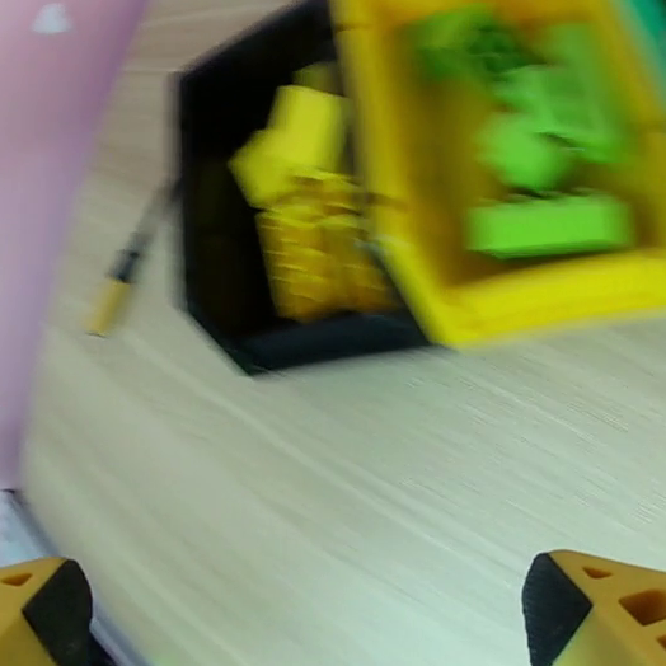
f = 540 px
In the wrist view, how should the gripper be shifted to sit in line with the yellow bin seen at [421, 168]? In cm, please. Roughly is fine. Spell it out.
right: five centimetres, up: five centimetres
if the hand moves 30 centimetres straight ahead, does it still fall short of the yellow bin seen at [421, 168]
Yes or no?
no
